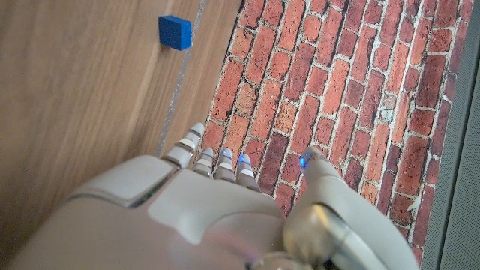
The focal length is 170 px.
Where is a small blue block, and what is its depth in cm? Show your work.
Pixel: (174, 26)
Endpoints: (159, 33), (190, 33)
Size in pixels = 190 - 159 = 31 px
Real size ≈ 3.4 cm
Depth = focal length * real size / size in pixels = 170 * 3.4 / 31 = 18.6 cm
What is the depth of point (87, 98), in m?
0.122
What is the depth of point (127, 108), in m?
0.166
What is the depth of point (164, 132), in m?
0.264
